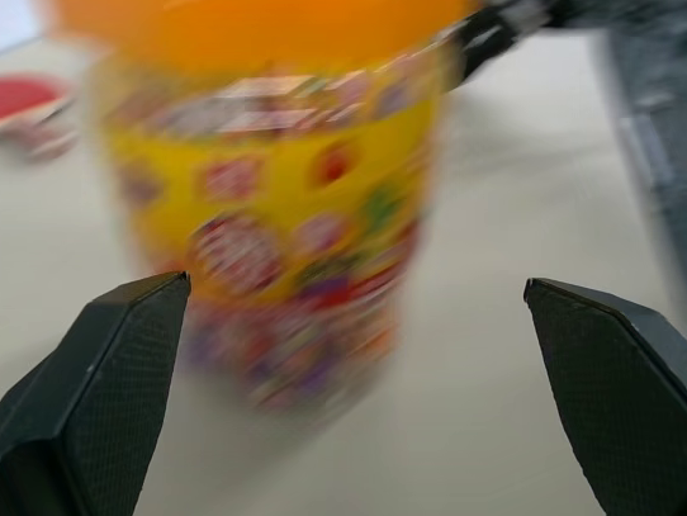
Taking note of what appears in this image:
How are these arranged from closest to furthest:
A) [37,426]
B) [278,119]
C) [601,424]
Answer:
[37,426] < [601,424] < [278,119]

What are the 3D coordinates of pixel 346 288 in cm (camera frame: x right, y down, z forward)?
(0.1, 1.1, 18.2)

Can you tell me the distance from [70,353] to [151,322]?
0.02m

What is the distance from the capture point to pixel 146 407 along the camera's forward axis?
3.00 inches

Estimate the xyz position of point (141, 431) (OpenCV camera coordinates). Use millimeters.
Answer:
(-31, 26, 74)

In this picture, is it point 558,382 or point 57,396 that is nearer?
point 57,396

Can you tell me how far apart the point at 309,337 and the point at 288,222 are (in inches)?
2.31

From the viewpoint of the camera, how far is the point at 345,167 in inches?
5.87

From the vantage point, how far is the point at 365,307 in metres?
0.19

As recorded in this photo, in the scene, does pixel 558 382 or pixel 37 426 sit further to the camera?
pixel 558 382

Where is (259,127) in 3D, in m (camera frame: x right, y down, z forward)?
(-0.023, -0.036, 0.136)

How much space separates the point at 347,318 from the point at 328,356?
0.079 ft

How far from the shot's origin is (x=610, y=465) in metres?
0.07

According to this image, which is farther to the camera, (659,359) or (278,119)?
(278,119)

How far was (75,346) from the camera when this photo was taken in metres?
0.07

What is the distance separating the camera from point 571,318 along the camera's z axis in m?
0.09

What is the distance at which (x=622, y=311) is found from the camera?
0.08 metres

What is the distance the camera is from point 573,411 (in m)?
0.09

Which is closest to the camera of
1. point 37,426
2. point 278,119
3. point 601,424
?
point 37,426

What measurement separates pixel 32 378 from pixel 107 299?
0.02 meters

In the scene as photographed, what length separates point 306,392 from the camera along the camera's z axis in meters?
0.22

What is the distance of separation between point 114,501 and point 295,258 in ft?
0.35

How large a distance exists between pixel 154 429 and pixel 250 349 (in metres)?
0.12
